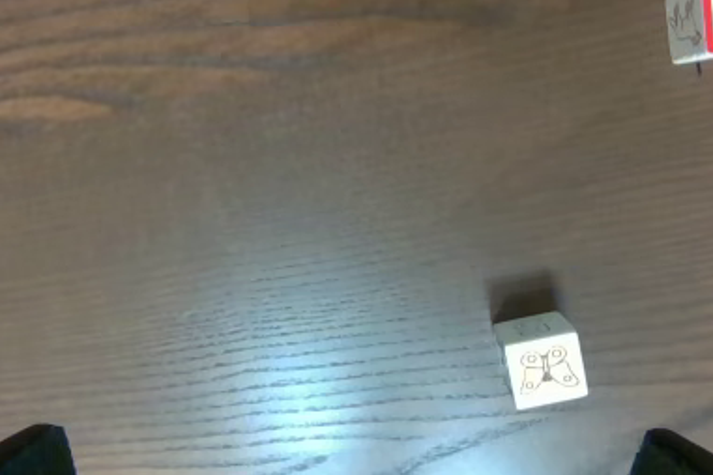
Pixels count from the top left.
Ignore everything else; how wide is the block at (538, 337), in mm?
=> about 30 mm
